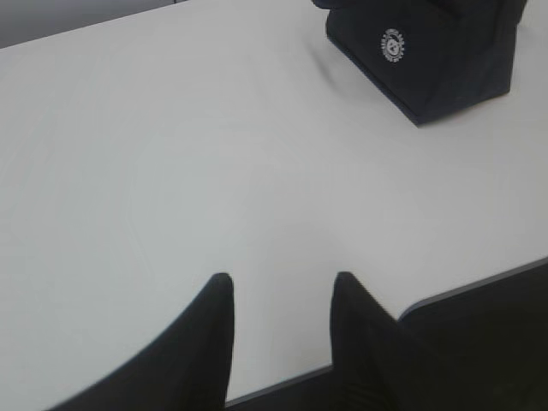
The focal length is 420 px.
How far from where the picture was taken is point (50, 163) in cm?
50.1

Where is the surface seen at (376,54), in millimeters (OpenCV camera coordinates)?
(118, -159, 489)

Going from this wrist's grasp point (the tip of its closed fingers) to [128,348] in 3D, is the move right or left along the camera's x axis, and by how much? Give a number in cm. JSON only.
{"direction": "left", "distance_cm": 12.3}

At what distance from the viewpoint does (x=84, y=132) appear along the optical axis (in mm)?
528

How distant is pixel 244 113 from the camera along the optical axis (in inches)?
20.19

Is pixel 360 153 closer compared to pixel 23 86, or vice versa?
pixel 360 153

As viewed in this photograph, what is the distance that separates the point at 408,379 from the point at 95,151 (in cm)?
49.8

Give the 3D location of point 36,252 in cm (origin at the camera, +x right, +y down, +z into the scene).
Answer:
(-23.7, 6.0, 42.5)

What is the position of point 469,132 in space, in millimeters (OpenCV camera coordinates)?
(207, -63, 450)

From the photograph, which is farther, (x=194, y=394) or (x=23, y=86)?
(x=23, y=86)

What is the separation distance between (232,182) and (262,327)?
0.161 metres

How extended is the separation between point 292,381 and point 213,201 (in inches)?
7.53

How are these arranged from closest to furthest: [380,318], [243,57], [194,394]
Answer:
[194,394], [380,318], [243,57]

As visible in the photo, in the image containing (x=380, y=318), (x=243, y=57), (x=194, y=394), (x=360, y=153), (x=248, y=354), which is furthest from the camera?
(x=243, y=57)

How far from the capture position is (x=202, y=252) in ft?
1.314

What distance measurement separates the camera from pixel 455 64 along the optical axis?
400 mm

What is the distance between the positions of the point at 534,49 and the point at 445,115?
168mm

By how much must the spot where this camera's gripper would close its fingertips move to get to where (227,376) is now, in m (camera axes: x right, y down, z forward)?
(-0.015, 0.013, -0.008)

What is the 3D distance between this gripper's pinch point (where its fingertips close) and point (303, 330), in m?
0.238

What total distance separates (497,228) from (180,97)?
393 millimetres

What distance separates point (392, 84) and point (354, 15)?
98mm

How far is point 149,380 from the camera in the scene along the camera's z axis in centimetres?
7.0

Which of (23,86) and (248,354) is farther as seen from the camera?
(23,86)

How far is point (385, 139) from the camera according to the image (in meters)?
0.458

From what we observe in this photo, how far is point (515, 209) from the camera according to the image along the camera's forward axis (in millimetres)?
388

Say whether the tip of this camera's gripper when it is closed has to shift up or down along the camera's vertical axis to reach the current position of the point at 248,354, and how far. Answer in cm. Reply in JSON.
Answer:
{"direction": "down", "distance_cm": 9.5}

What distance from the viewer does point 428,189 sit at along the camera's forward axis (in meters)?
0.412
